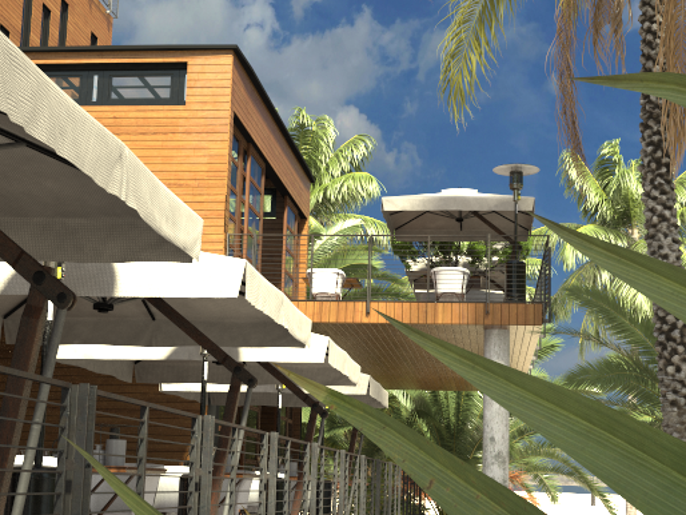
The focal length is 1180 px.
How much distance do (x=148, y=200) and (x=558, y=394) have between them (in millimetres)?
4477

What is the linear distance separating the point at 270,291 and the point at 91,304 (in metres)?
2.18

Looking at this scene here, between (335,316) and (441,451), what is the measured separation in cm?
1693

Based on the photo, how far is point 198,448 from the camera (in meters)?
5.72

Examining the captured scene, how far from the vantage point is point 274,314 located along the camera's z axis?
23.8ft

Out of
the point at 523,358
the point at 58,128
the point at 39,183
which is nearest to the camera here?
the point at 58,128

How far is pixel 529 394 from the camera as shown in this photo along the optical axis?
23 cm

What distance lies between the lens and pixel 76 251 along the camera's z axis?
5.54 m

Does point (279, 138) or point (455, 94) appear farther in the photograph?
point (279, 138)

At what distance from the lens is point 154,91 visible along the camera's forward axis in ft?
59.4

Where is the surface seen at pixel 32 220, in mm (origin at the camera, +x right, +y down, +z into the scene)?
(-1456, -171, 5588)

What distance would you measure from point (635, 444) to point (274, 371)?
1081 centimetres

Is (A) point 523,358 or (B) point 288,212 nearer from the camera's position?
(A) point 523,358

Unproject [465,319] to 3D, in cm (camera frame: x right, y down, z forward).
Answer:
(175, 89, 1689)

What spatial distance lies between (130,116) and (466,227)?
6.29 metres

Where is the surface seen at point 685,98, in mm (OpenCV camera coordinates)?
(64, -30, 222)

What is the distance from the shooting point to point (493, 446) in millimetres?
16928

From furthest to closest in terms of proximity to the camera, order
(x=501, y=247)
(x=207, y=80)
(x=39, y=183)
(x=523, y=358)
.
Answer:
(x=501, y=247)
(x=523, y=358)
(x=207, y=80)
(x=39, y=183)

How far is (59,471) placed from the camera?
3.89 m

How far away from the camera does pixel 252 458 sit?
20.0 metres

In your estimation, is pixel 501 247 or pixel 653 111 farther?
pixel 501 247

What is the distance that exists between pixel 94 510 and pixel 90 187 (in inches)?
150

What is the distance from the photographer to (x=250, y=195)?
19695 mm
